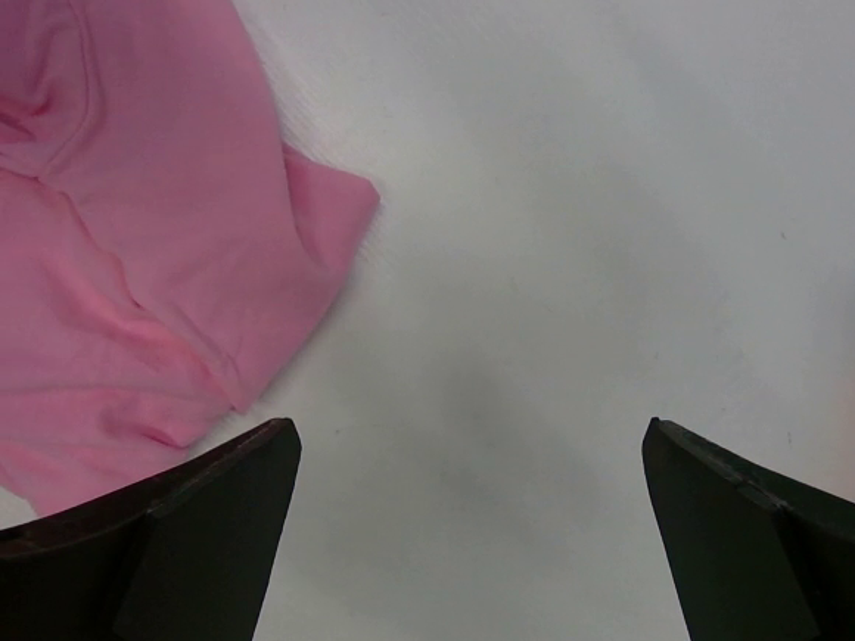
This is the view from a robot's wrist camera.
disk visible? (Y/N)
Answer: N
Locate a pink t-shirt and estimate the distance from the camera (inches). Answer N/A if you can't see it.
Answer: <133, 265>, 8.5 in
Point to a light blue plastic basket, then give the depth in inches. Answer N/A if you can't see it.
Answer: N/A
